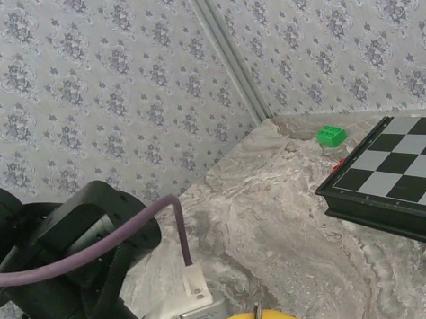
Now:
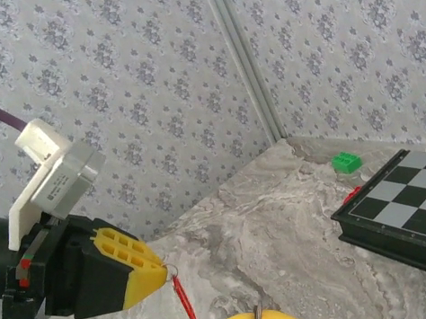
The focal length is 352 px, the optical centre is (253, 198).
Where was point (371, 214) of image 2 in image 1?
[355, 185]
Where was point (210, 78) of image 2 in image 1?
[187, 62]
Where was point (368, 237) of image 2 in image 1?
[354, 210]
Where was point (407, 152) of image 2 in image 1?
[391, 118]
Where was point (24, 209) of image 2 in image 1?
moved
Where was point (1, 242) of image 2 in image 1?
out of view
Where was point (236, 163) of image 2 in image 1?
[223, 147]
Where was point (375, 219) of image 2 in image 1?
[359, 190]
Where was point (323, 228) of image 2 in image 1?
[309, 205]
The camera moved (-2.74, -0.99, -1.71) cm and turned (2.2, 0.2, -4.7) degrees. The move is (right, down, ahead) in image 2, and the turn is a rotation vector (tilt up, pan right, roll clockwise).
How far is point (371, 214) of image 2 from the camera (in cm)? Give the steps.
In image 1: (355, 185)
Lens distortion: small
Without the rotation = (355, 185) rotated by (-2.2, -0.2, 4.7) degrees = (354, 207)
Disparity in x = 354 - 371 = -17 px
Pixels from centre = 354 - 253 = 101 px
Depth = (focal length * move right - pixels from centre * move ahead) / disparity = (352 * (-2.74) - 101 * (-1.71)) / (-17) = (-964.48 - (-172.71)) / (-17) = -791.77 / (-17) = 46.6 cm
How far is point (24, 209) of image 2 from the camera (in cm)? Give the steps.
In image 1: it moved, so can't triangulate
Depth ≈ 21.8 cm
